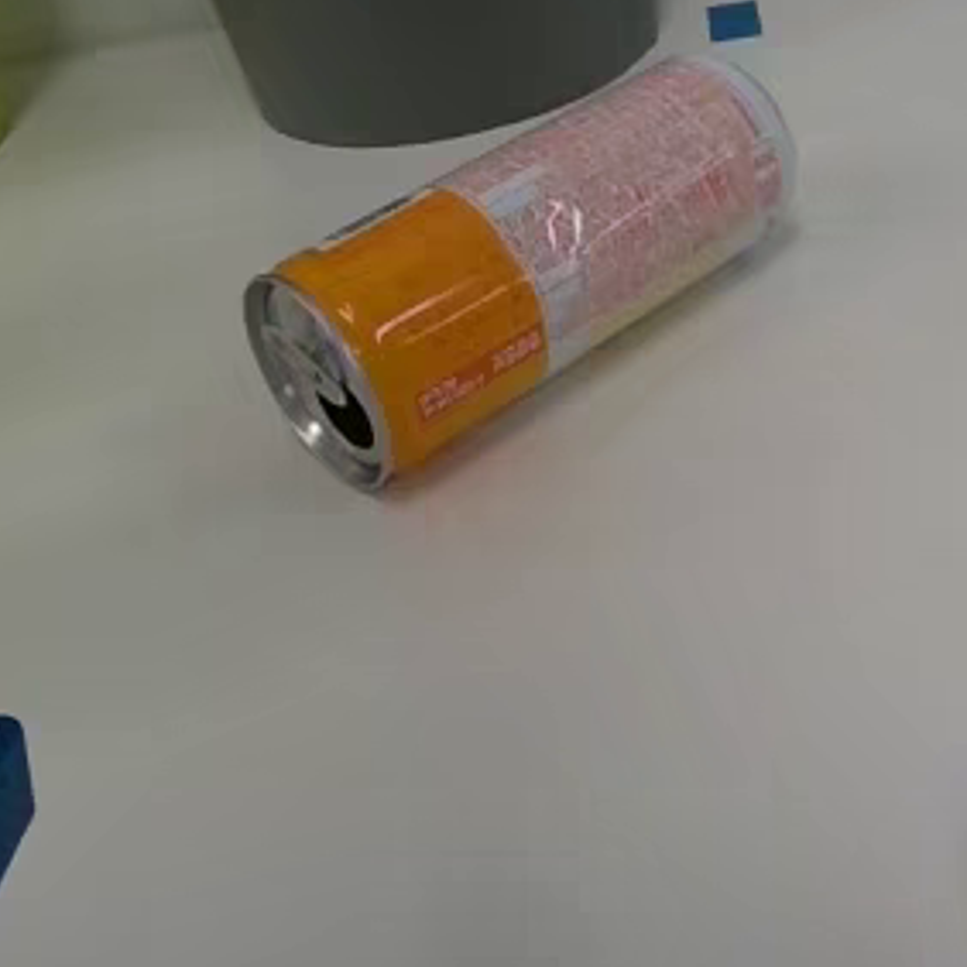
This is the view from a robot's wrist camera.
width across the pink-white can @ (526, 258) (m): 0.051
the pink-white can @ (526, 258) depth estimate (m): 0.290
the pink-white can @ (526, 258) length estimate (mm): 136
